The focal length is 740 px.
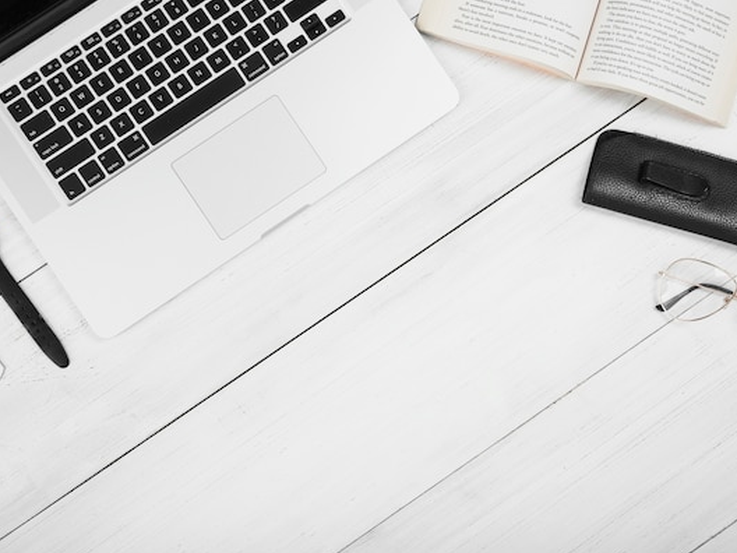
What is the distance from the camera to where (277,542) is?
30.6 inches

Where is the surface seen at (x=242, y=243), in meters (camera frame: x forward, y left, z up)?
(0.74, 0.13, 0.03)

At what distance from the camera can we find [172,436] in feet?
2.54

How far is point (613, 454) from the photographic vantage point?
2.52 ft

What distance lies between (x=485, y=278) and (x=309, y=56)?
288 mm

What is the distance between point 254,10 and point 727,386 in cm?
62

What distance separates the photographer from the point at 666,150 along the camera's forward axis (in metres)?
0.76

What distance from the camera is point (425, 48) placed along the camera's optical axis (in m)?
0.73

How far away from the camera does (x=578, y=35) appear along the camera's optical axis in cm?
76

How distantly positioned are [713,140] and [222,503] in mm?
645

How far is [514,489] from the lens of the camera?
30.4 inches

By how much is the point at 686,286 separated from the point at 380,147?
0.35 metres

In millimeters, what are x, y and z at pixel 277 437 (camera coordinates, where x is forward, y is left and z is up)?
(775, 96, -170)

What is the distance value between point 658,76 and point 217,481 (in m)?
0.62

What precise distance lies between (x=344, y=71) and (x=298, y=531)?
0.48 meters

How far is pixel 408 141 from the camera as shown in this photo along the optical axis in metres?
0.77

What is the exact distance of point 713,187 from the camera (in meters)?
0.75

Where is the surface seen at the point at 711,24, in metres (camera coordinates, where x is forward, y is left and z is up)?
(0.75, -0.35, 0.26)
